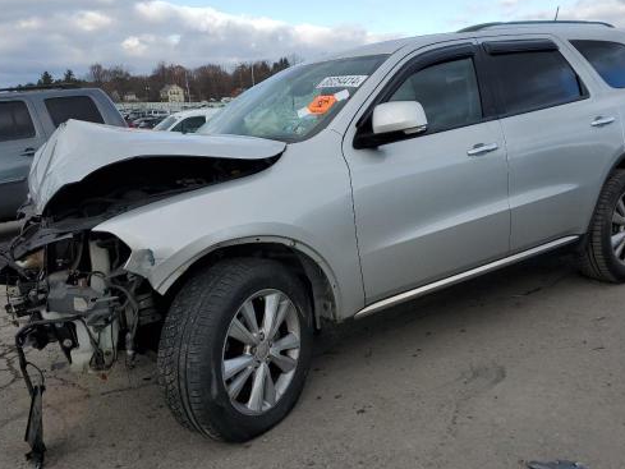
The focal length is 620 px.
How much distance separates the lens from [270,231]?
9.38ft

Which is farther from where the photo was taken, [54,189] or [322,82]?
[322,82]

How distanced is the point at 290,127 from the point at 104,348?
1.49m

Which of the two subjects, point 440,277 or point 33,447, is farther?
point 440,277

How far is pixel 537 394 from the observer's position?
3.10 m

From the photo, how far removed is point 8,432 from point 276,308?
1.58 m

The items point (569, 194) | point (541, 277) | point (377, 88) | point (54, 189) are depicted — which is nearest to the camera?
point (54, 189)

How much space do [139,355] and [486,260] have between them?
2.07m

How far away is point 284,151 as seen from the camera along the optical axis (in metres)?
3.06

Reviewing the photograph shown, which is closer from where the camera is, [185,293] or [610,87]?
[185,293]

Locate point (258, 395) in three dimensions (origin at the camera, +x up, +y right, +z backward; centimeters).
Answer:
(-75, -25, -288)

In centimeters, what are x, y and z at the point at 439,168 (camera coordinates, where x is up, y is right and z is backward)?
(37, 70, -341)

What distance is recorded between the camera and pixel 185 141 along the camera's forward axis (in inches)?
112

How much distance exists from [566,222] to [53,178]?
3.17 m

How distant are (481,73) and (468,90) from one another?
0.54 feet

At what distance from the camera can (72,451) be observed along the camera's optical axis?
2.98 meters

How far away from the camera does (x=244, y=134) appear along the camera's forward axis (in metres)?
3.64

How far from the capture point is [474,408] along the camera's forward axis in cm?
302

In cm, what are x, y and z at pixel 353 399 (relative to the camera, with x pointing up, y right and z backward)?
(-86, 21, -323)

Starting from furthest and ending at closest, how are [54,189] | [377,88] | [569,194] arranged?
[569,194], [377,88], [54,189]

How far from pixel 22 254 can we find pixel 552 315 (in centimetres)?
325

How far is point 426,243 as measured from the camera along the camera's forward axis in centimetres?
339

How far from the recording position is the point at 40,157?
352 centimetres
